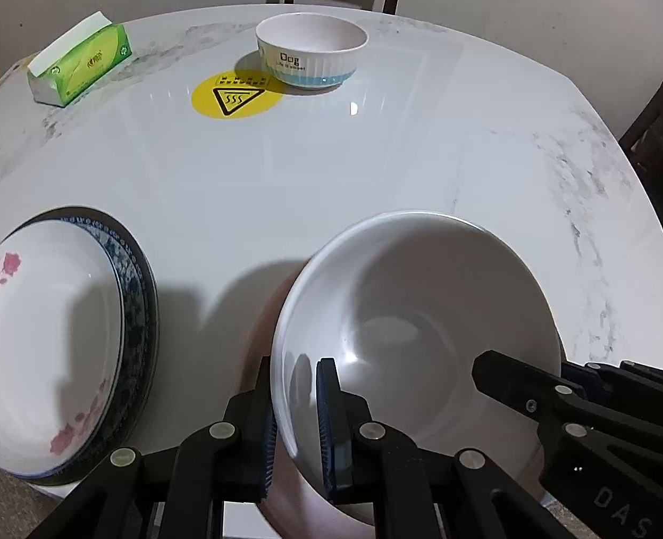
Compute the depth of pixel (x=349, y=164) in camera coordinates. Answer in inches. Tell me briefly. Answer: Seen from the camera, pixel (x=349, y=164) lies at a depth of 10.4 inches.
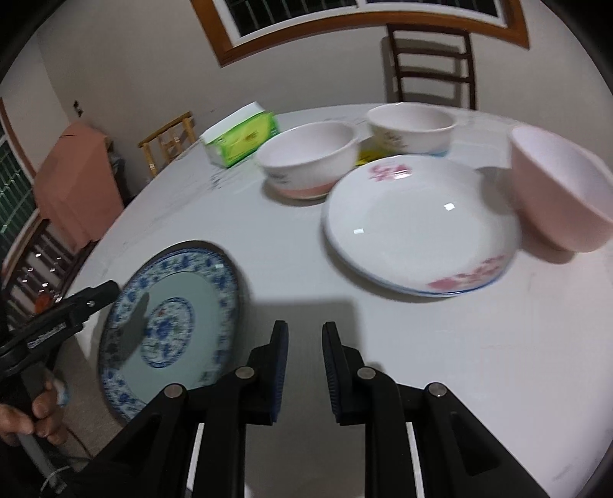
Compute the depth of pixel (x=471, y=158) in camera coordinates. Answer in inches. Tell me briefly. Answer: Seen from the camera, pixel (x=471, y=158) lies at a depth of 9.4 inches.
